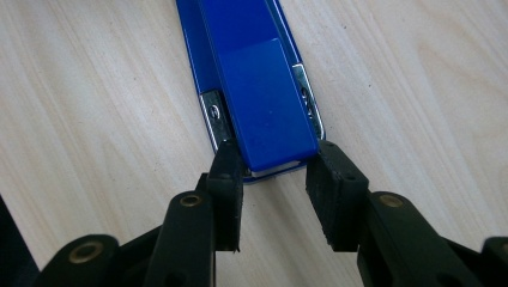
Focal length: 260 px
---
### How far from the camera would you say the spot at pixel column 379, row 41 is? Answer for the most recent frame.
14.3cm

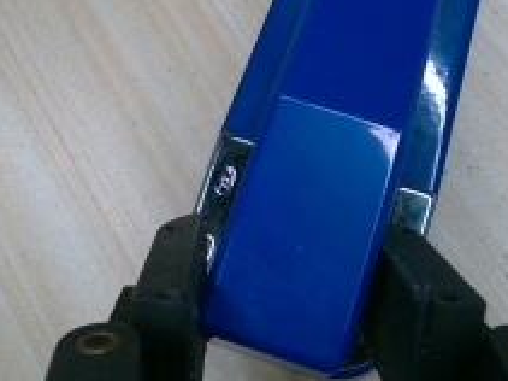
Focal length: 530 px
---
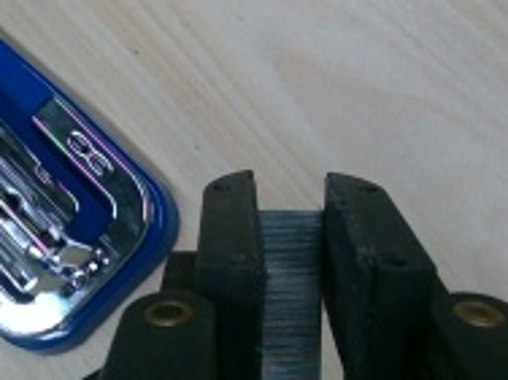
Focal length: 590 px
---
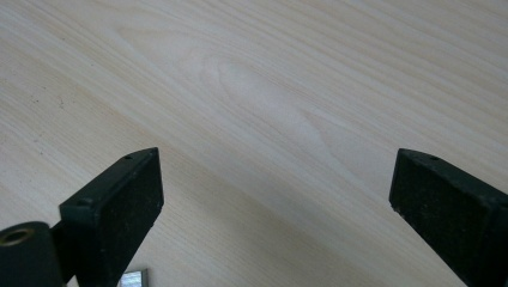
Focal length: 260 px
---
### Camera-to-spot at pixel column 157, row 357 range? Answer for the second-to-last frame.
6.3cm

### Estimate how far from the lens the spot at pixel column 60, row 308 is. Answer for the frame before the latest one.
15.0cm

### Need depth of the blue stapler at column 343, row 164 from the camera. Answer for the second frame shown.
8.7cm

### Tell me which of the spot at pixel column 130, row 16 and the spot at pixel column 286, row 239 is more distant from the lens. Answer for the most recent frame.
the spot at pixel column 130, row 16

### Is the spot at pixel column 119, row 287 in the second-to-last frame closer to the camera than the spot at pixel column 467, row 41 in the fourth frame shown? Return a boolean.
true

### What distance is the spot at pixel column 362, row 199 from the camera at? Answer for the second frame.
8.6cm

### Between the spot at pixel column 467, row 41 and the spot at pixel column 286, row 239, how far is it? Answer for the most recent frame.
20.2cm

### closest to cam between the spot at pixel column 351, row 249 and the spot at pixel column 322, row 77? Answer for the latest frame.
the spot at pixel column 351, row 249

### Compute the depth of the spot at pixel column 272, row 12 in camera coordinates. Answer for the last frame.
20.5cm

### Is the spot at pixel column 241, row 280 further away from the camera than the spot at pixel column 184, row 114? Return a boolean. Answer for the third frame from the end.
false

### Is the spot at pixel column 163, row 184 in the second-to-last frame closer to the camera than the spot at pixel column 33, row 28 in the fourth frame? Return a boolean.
true

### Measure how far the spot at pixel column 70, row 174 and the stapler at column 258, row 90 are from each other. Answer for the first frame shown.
12.5cm

